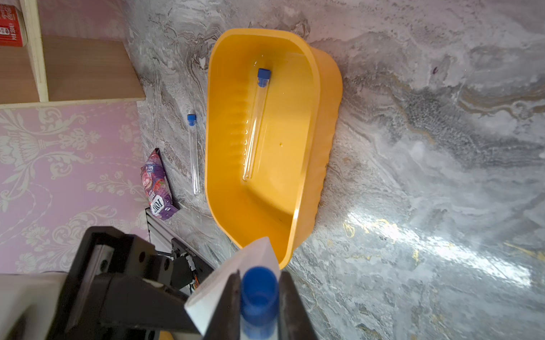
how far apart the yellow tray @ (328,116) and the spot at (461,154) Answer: 0.105 m
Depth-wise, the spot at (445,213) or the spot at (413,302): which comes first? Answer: the spot at (445,213)
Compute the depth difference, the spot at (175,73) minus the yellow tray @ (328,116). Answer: 0.255 m
